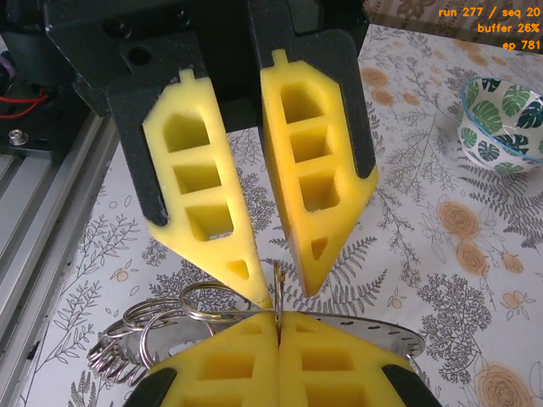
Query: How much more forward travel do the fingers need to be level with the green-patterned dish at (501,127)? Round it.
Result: Approx. 31 centimeters.
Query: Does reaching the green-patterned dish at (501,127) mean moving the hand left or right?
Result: Right.
